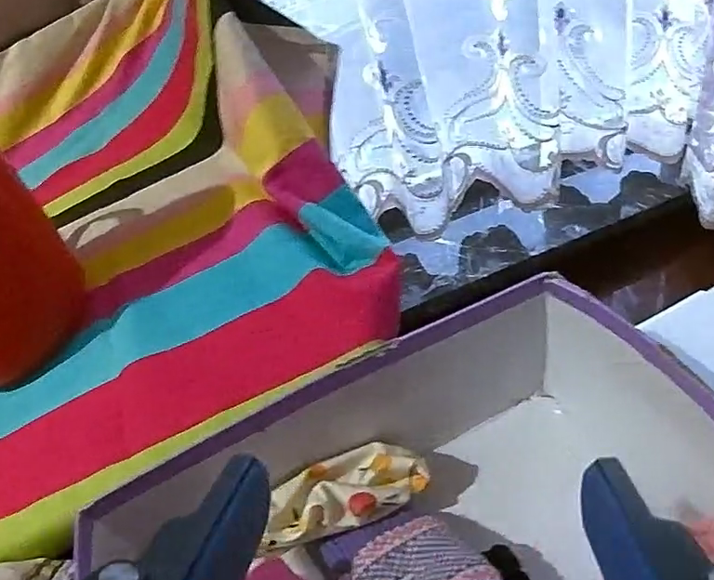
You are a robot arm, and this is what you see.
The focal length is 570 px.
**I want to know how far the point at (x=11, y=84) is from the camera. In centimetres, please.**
approx. 61.7 cm

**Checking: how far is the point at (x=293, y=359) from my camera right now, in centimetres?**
approx. 31.9 cm

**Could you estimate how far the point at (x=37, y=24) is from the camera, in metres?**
approx. 0.614 m

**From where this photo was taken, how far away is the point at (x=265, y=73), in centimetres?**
approx. 40.8 cm

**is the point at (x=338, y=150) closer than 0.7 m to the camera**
nope

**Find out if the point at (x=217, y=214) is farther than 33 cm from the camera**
yep

